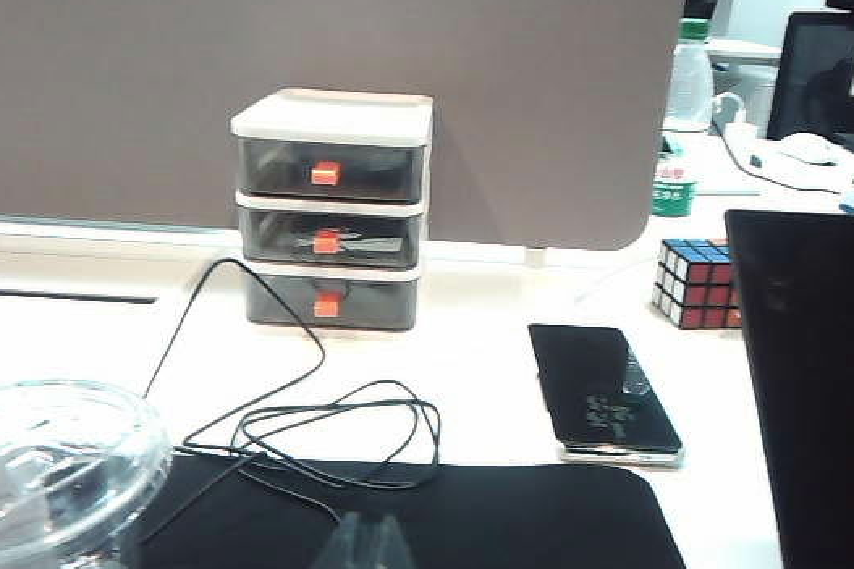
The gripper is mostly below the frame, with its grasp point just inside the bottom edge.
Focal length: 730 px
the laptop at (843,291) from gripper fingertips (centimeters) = 31.8
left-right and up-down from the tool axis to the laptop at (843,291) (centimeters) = 19.2 right / 11.0 down
